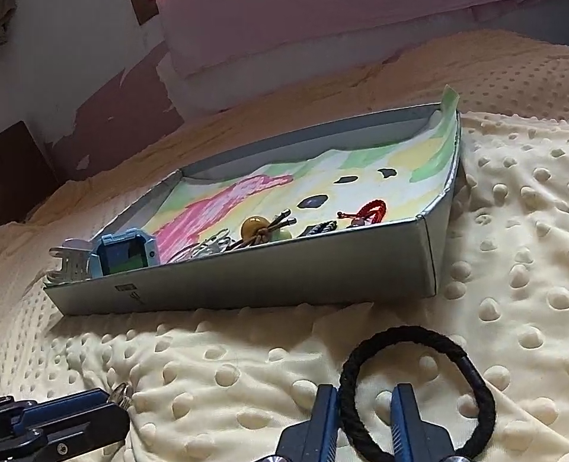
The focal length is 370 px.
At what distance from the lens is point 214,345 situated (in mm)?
144

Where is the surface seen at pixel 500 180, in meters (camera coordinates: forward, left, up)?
(0.177, -0.117, 0.033)

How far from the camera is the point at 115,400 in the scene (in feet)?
0.478

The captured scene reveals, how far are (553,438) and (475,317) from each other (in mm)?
58

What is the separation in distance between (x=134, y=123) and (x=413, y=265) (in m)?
1.479

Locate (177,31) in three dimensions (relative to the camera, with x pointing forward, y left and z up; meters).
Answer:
(1.092, 0.397, 0.698)

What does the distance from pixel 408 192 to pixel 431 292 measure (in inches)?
4.02

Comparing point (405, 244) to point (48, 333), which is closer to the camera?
point (405, 244)

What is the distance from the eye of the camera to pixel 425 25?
864mm

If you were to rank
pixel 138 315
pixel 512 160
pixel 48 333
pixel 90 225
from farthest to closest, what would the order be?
pixel 90 225
pixel 48 333
pixel 138 315
pixel 512 160

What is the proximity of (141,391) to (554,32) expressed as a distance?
3.856 feet

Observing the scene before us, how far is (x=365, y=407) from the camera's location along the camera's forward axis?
10.1cm

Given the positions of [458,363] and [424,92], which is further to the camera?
[424,92]

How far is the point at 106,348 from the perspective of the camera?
18.6 cm

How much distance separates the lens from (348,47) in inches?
38.48

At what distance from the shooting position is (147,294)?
0.653ft

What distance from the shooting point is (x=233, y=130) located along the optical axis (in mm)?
1044

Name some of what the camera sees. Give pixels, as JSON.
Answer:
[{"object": "black braided hair tie", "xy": [419, 392]}]
